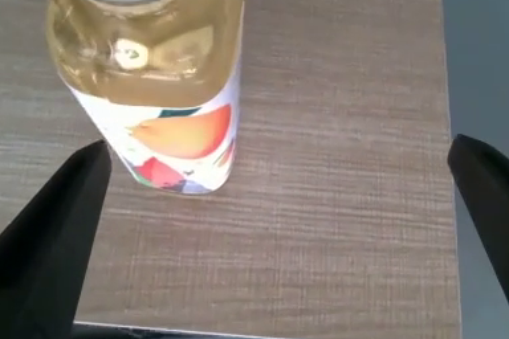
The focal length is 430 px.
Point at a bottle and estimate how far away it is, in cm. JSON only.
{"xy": [146, 4], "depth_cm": 10.8}
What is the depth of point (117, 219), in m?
0.241
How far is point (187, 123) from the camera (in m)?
0.149
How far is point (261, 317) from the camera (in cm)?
23.1
